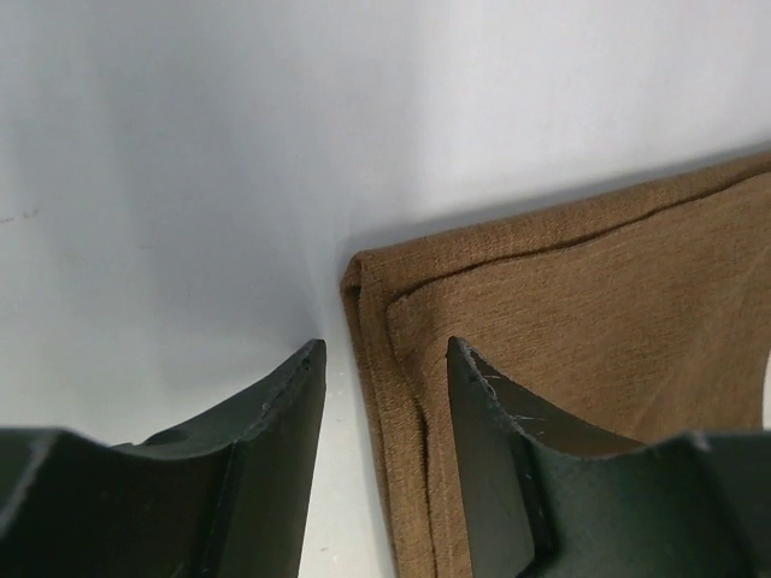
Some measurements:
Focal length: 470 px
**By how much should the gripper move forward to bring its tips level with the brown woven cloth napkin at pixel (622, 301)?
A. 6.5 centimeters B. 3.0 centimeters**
B.

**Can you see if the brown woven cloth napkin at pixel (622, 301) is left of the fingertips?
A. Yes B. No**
B.

